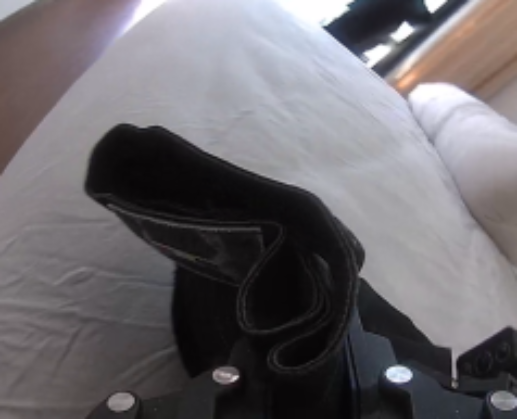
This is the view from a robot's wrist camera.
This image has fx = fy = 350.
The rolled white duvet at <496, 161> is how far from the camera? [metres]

1.07

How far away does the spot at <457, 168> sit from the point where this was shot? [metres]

1.22

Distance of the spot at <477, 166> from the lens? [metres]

1.14

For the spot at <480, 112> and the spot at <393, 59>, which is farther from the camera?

spot at <393, 59>

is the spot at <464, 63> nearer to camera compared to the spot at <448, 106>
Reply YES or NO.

NO.

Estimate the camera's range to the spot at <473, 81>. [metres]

2.33

